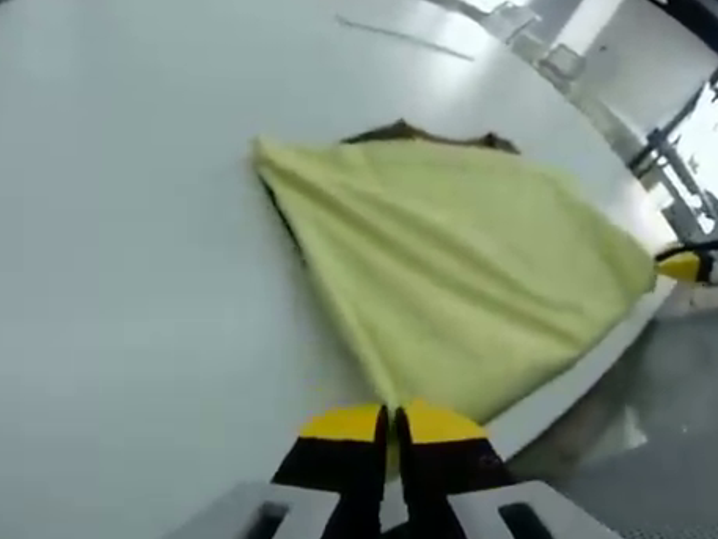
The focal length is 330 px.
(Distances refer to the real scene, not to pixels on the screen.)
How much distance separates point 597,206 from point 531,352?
328 millimetres

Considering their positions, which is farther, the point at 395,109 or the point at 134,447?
the point at 395,109

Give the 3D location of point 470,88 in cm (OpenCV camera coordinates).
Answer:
(16.1, -27.0, 42.4)

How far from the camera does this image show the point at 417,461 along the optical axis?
0.243ft

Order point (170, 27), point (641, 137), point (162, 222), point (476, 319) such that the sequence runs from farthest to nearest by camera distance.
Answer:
point (641, 137) > point (170, 27) > point (476, 319) > point (162, 222)

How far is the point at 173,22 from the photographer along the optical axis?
285 mm

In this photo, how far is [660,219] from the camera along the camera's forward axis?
53.8 cm

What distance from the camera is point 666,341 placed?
0.268 metres

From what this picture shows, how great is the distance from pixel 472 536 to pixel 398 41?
1.921 ft

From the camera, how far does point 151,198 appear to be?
0.521ft

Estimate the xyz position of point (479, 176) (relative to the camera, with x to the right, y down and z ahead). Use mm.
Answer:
(107, -83, 275)

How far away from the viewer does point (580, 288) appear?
0.236 metres

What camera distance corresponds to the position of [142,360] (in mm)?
117

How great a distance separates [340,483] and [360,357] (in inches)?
3.07

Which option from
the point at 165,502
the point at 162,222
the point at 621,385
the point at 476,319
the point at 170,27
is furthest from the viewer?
the point at 170,27

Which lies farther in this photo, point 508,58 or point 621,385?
point 508,58

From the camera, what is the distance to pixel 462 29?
0.770 meters

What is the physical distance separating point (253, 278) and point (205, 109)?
15.1 centimetres

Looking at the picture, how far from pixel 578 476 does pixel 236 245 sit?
25.4 centimetres

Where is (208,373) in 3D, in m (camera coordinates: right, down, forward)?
(-0.064, 0.043, 0.126)

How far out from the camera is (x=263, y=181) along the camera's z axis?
192 millimetres

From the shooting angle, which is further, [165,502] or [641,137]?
[641,137]
